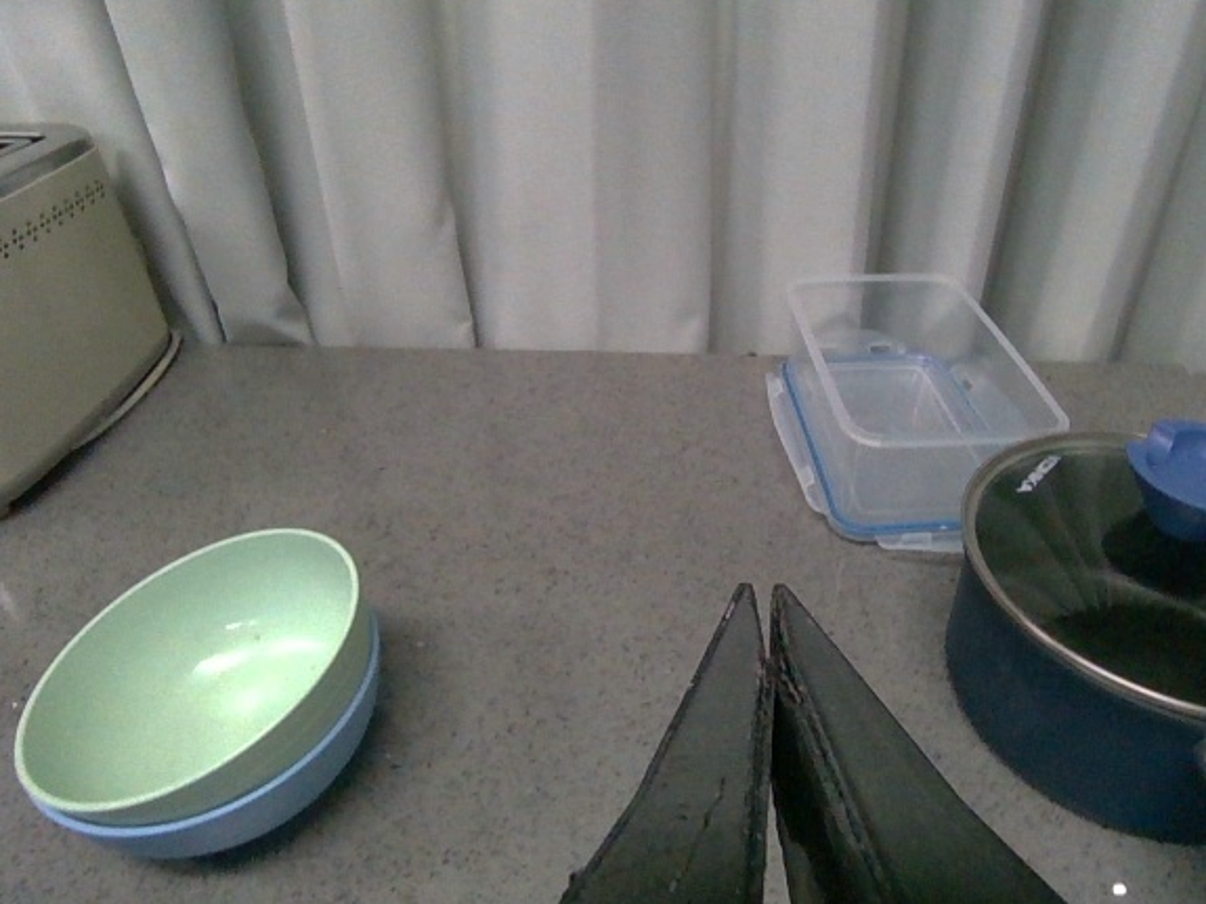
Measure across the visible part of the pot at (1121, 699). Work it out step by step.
Actual size ≈ 16.2 cm
Edge pixels: (1144, 439), (1144, 835)
Apparent size = 835 − 439 = 396 px
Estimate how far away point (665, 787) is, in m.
0.068
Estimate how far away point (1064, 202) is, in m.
0.633
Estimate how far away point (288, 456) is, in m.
0.581
